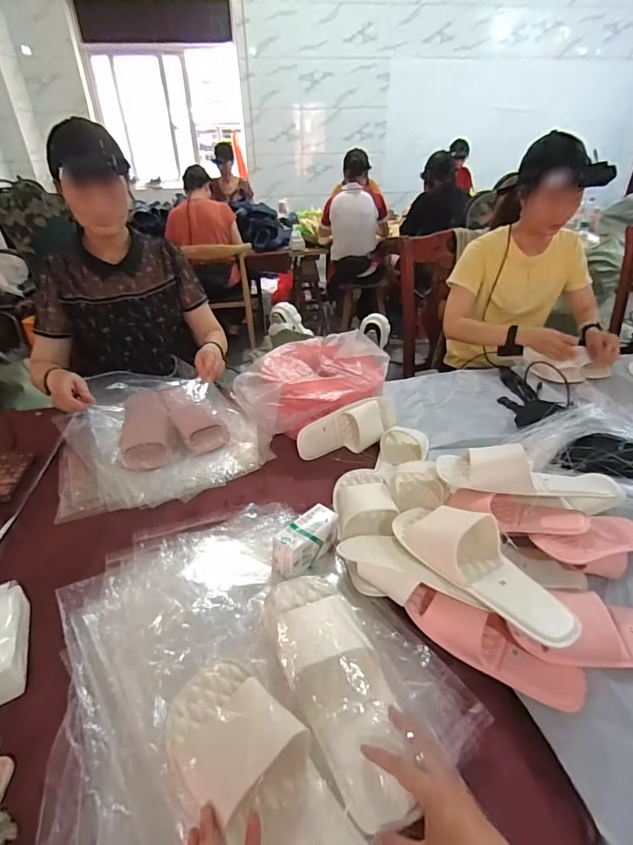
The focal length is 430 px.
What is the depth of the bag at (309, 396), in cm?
96.7
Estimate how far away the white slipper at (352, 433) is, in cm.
89.6
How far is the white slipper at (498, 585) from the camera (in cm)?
57.9
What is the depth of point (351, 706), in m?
0.444
